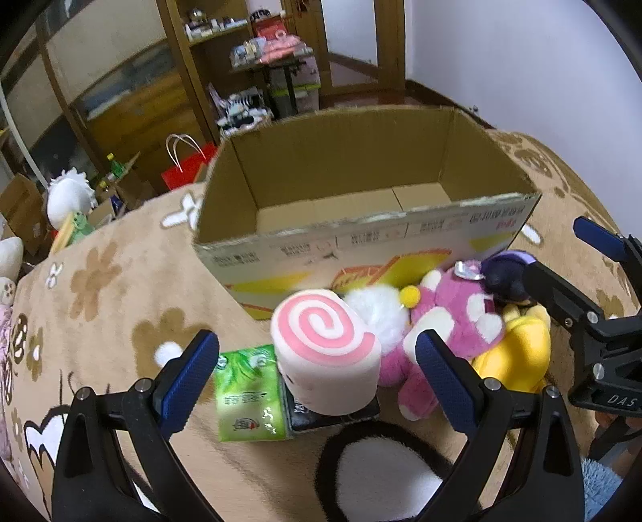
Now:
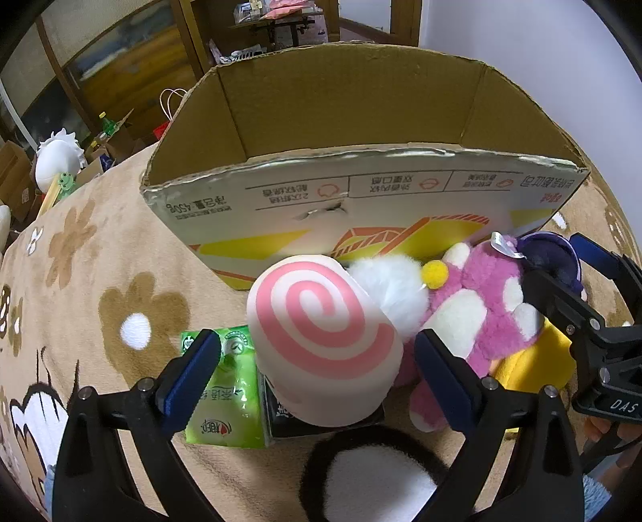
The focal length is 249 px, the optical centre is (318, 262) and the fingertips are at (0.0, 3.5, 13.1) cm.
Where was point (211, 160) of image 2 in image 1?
[234, 216]
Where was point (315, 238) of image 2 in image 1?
[317, 277]
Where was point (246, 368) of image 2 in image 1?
[270, 376]
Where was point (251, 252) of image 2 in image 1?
[271, 289]
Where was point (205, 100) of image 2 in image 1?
[225, 168]
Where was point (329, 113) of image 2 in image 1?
[327, 169]
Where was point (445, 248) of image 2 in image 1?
[423, 275]
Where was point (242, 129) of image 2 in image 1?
[254, 188]
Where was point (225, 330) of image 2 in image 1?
[250, 349]
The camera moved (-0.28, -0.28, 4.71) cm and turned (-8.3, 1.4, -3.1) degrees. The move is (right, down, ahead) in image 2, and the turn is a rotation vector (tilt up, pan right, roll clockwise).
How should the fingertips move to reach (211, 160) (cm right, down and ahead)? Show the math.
Same point in image 1: (234, 216)
Lens distortion: too large to triangulate
Estimated depth ≈ 14.7 cm
Right of the camera ≈ -7.2 cm
Down from the camera ≈ -6.9 cm
Offset = (right, down, depth) − fingertips = (-7.2, -6.9, 14.7) − (0.0, 3.5, 13.1) = (-7.2, -10.4, 1.6) cm
Is that point where the fingertips would close? no
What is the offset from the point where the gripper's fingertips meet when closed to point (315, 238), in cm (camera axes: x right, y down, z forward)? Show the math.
Same point in image 1: (317, 277)
Lens distortion: small
Without the rotation = (317, 277) rotated by (8.3, -1.4, 3.1) degrees = (311, 241)
Disparity in x = 311 − 315 = -4 px, too small to triangulate
Estimated depth ≈ 11.8 cm
Right of the camera = (x − centre x) × depth ÷ focal length = (315 − 318) × 11.8 ÷ 249 = -0.1 cm
Down from the camera = (y − centre y) × depth ÷ focal length = (238 − 262) × 11.8 ÷ 249 = -1.1 cm
Offset = (right, down, depth) − fingertips = (-0.1, -1.1, 11.8) − (0.0, 3.5, 13.1) = (-0.1, -4.6, -1.3) cm
Is that point where the fingertips would close? no
